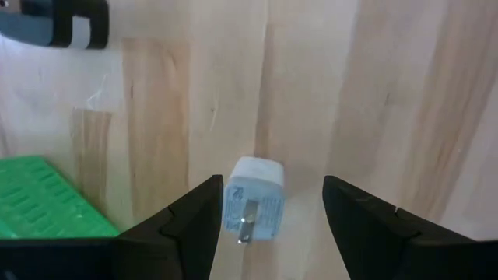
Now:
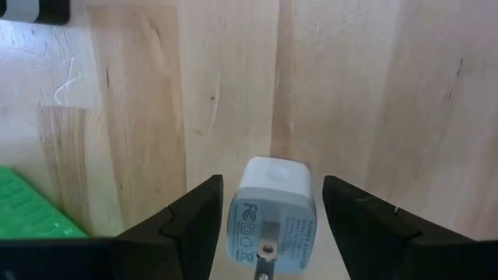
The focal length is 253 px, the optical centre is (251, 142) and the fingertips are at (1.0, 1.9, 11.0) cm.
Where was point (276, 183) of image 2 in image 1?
[258, 174]
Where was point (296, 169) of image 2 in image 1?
[273, 166]
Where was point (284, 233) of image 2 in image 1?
[261, 209]
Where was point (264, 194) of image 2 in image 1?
[249, 183]
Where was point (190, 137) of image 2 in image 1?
[192, 138]
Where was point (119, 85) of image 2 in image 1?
[140, 96]
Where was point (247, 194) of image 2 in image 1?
[236, 182]
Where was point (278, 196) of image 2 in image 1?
[260, 184]
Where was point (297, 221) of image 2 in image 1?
[271, 200]
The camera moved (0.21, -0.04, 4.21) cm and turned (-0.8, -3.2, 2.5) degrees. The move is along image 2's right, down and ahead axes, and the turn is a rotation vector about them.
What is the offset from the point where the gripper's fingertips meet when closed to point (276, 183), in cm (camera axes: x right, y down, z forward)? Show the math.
Match in image 1: (258, 174)
Lens distortion: small
Without the rotation = (258, 174) rotated by (0.8, 3.2, -2.5) degrees = (273, 170)
Disparity in y = 170 - 183 = -13 px
Pixels from centre = 170 - 142 = 28 px
Depth = (focal length * move down - pixels from centre * move ahead) / disparity = (253 * (-0.04) - 28 * 4.21) / (-13) = (-10.12 - 117.88) / (-13) = -128 / (-13) = 9.8 cm
Right of the camera = (x - centre x) * depth / focal length = (276 - 251) * 9.8 / 253 = 1.0 cm
Down from the camera = (y - centre y) * depth / focal length = (183 - 142) * 9.8 / 253 = 1.6 cm
Offset = (right, down, depth) - fingertips = (1.0, 1.6, 9.8) - (1.0, 1.9, 11.0) = (0.0, -0.3, -1.2) cm
Between the fingers? yes
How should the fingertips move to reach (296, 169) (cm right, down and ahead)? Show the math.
Match in image 1: (273, 166)
Lens distortion: small
Without the rotation = (273, 166) rotated by (0.8, 3.2, -2.5) degrees = (288, 161)
Disparity in x = 288 - 296 = -8 px, too small to triangulate
Depth by eye ~ 11.5 cm
Right of the camera = (x - centre x) * depth / focal length = (296 - 251) * 11.5 / 253 = 2.0 cm
Down from the camera = (y - centre y) * depth / focal length = (169 - 142) * 11.5 / 253 = 1.2 cm
Offset = (right, down, depth) - fingertips = (2.0, 1.2, 11.5) - (1.0, 1.9, 11.0) = (1.0, -0.7, 0.5) cm
Between the fingers? maybe
